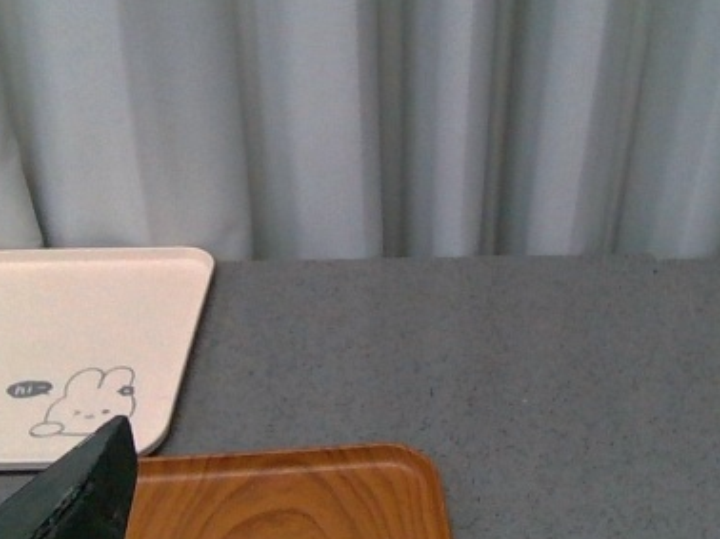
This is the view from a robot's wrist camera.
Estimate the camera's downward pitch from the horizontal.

About 30 deg.

